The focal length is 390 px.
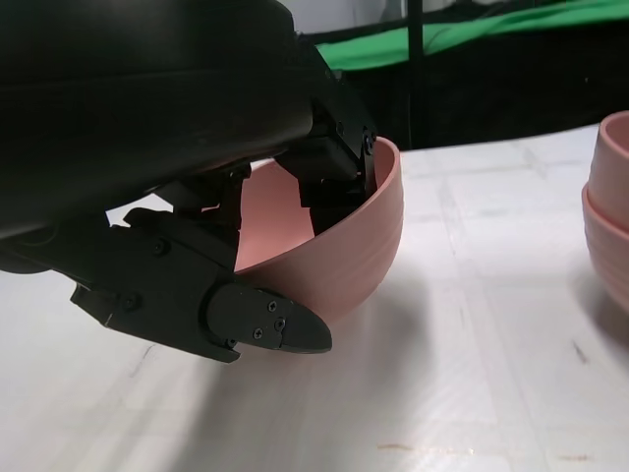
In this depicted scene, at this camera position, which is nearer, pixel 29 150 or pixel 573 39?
pixel 29 150

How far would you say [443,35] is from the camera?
766 millimetres

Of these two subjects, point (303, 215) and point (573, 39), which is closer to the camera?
point (303, 215)

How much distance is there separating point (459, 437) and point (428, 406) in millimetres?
17

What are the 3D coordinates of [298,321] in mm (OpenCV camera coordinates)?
(-7, 27, 123)

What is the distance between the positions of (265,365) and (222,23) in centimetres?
16.3

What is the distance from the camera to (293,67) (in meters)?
0.09

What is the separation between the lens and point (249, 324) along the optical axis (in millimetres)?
107

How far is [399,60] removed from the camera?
750mm

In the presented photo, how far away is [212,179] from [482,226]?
0.731 feet

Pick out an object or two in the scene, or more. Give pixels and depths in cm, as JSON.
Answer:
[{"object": "bowl", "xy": [334, 241], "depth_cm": 13.1}]

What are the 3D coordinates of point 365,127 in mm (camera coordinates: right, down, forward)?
(16, -38, 135)

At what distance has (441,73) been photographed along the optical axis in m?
0.77

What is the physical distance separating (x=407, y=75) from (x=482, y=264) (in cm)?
62.7

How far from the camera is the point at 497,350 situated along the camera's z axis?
0.18m

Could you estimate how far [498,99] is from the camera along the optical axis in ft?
2.51

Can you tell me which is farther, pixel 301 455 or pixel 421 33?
pixel 421 33

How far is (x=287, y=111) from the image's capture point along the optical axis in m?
0.09
